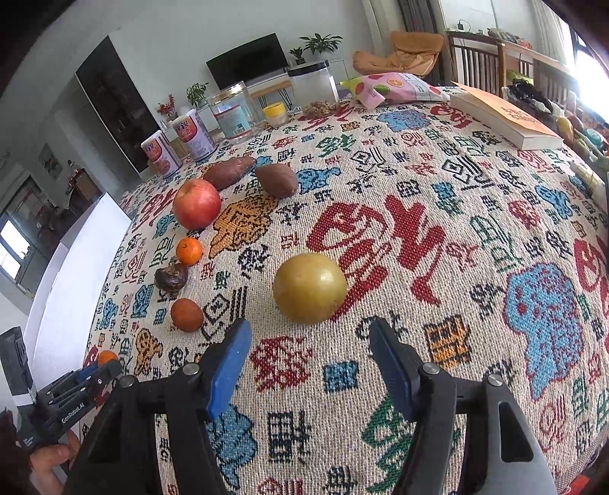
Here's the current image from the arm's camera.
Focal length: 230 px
### Name the wider object in real life: the red apple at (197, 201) or the dark wrinkled fruit at (170, 279).
the red apple

### I need the red apple at the yellow-green round fruit at (309, 284). Do I move it left or right in the picture?
right

### The yellow-green round fruit at (309, 284): which way does the brown round fruit at (187, 315) have to move to get there, right or left?
right

### Compared to the red apple, which way vertically is the brown round fruit at (187, 315) in the image, down or up?
down

### Locate the dark wrinkled fruit at (170, 279) first; is the yellow-green round fruit at (309, 284) on its left or right side in the image?
right

